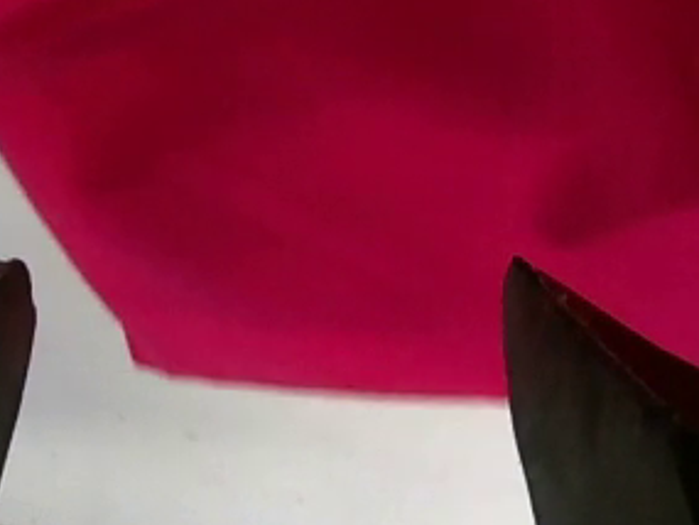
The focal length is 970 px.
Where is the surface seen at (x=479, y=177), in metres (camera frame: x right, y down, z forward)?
(0.021, -0.014, 0.159)

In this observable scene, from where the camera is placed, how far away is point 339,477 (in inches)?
10.48

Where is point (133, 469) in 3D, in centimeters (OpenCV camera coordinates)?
(-6.3, 6.0, 28.3)

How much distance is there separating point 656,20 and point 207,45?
67 millimetres

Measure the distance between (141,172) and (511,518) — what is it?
150 mm

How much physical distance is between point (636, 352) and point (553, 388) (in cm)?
1.6

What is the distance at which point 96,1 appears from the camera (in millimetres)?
115

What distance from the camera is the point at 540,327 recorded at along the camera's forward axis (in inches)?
5.07

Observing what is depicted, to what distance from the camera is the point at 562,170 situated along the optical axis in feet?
0.512

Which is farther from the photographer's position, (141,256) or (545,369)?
(141,256)

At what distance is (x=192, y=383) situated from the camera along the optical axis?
0.244 metres

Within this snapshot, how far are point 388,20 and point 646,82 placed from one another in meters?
0.039

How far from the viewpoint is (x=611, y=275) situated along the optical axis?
6.72 inches

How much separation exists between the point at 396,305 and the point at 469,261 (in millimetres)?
19

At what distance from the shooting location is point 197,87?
156 mm

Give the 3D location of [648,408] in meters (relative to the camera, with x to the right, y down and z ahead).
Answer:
(0.027, 0.013, 0.092)

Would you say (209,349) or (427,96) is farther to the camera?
(209,349)

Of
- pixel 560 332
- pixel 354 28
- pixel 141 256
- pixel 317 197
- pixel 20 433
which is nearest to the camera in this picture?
pixel 560 332

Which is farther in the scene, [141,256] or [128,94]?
[141,256]

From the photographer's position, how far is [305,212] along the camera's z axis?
0.565 feet

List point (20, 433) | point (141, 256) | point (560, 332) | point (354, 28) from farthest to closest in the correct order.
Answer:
point (20, 433) → point (141, 256) → point (354, 28) → point (560, 332)

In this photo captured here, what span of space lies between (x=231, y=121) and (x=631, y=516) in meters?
0.094

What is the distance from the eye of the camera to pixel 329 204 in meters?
0.170
